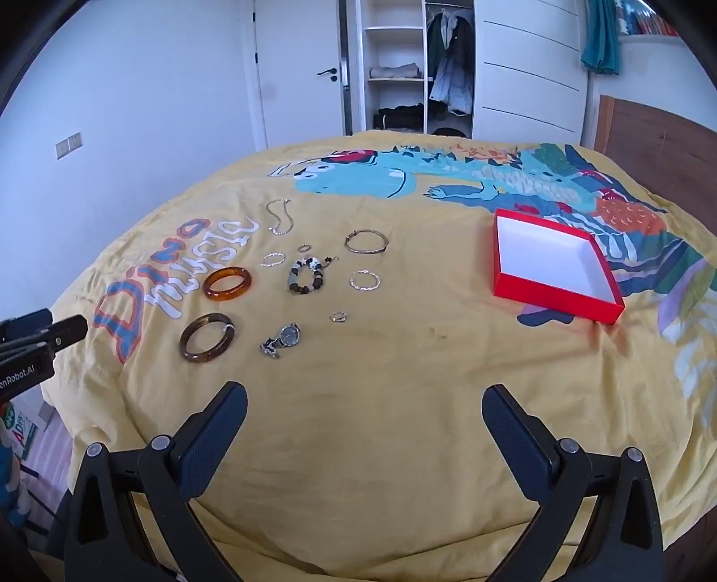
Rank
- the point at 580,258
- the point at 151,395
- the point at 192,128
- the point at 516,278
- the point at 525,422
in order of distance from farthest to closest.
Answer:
1. the point at 192,128
2. the point at 580,258
3. the point at 516,278
4. the point at 151,395
5. the point at 525,422

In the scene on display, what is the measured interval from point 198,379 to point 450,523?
0.905 feet

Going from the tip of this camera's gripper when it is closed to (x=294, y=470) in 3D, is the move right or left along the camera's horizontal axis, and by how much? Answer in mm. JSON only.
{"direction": "left", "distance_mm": 59}

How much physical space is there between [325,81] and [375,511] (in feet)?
7.623

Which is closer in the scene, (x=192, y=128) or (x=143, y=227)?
(x=143, y=227)

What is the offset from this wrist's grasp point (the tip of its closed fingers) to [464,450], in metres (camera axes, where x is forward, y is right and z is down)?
(0.069, 0.082, 0.085)

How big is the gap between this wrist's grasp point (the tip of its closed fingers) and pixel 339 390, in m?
0.129

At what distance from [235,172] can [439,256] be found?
0.869 meters

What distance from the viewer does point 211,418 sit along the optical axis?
7.4 cm

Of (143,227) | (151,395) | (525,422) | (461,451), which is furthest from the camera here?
(143,227)

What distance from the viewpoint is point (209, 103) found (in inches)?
56.20

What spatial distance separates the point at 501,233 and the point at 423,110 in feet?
4.746

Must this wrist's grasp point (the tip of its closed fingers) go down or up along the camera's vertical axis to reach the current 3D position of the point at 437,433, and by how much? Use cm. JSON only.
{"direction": "down", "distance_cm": 7.2}

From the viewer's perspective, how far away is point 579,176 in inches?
26.44

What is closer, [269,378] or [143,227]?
[269,378]

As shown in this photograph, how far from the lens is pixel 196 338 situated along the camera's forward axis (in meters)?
0.292

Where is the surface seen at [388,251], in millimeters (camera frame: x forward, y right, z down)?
(418, 36, -82)

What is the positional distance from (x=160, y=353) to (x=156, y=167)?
1665 mm

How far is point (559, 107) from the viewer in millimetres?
1011

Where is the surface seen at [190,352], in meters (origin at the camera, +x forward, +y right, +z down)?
(0.277, -0.206, 0.055)

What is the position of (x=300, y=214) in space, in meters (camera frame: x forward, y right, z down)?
(0.534, -0.133, -0.187)

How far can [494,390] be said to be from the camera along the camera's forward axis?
0.093m

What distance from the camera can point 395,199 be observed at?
556mm

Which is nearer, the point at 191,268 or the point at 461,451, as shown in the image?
the point at 461,451

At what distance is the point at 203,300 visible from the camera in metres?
0.347

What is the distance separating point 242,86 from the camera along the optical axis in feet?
5.502

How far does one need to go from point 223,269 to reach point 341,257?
0.617 feet
